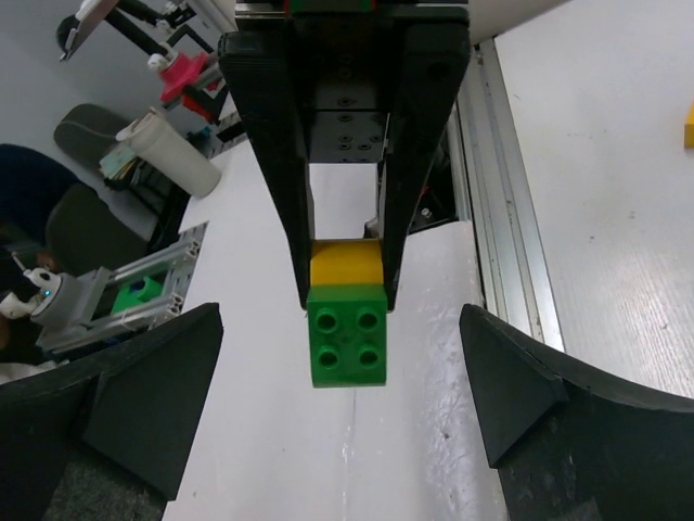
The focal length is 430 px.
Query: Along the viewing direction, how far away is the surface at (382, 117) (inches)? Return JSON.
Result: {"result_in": 7.4}
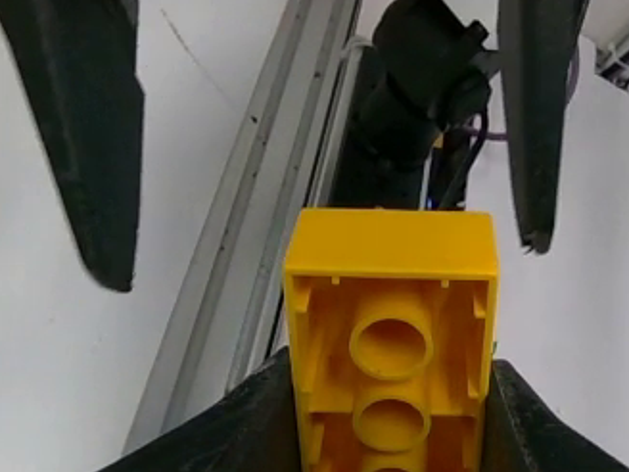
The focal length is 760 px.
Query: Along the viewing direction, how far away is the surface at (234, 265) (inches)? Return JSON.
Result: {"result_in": 20.6}
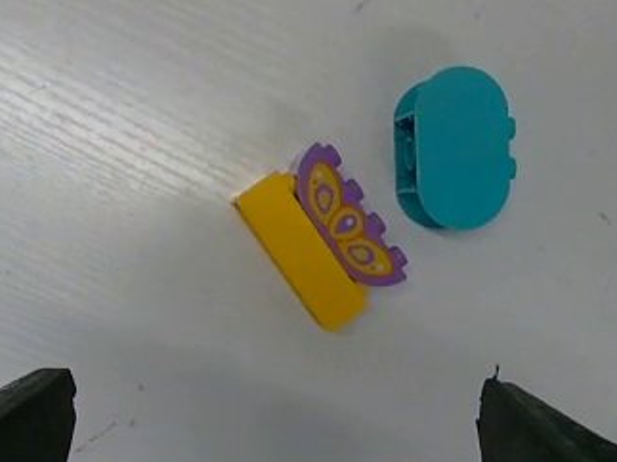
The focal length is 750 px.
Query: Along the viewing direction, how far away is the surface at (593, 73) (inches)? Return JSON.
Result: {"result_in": 13.3}
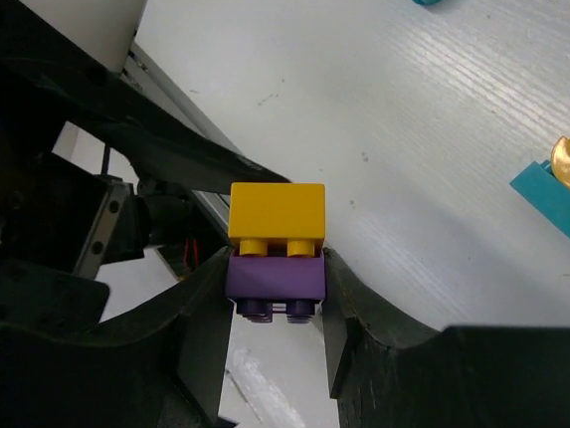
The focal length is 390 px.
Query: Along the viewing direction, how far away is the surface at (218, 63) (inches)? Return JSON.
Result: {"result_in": 17.1}
